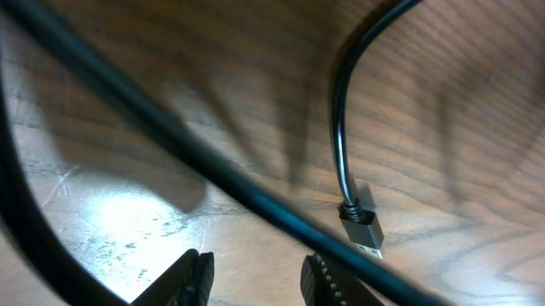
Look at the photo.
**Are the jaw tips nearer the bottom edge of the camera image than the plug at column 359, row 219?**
yes

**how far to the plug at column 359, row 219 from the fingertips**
2.1 inches

